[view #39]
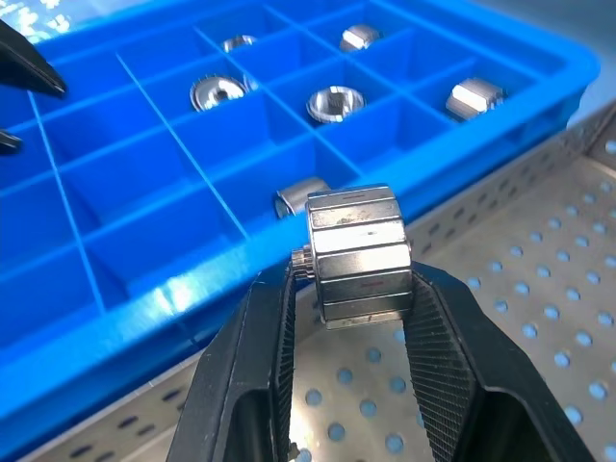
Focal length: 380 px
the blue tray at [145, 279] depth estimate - 18 centimeters
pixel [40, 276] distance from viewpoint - 16 centimeters
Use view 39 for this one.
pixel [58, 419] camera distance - 12 centimeters
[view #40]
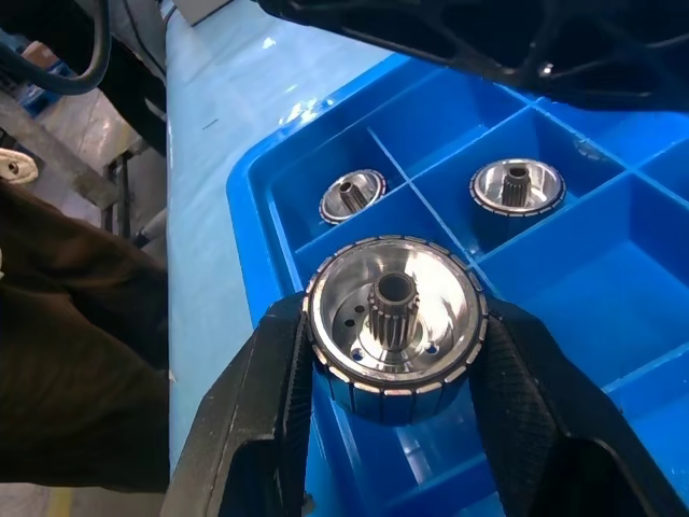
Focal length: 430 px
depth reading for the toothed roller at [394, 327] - 8 centimeters
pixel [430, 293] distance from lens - 9 centimeters
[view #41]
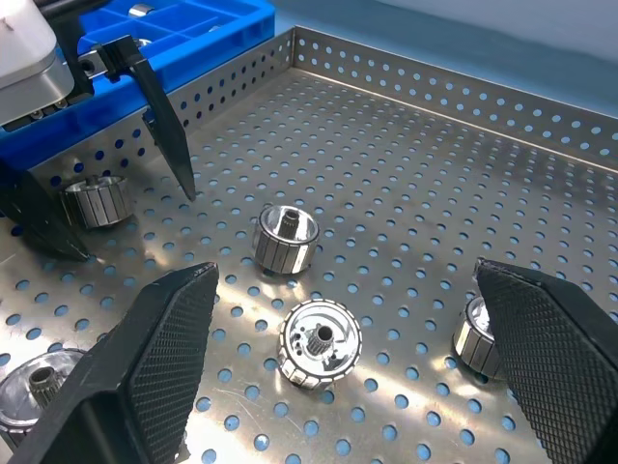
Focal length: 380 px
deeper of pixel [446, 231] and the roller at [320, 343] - pixel [446, 231]
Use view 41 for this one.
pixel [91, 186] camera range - 24 centimeters
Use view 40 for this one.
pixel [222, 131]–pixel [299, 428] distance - 34 centimeters
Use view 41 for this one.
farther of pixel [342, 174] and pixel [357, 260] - pixel [342, 174]
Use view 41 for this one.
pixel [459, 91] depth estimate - 37 centimeters
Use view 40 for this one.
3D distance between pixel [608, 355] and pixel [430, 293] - 8 centimeters
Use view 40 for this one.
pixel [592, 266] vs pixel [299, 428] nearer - pixel [299, 428]
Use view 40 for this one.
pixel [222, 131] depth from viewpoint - 37 centimeters
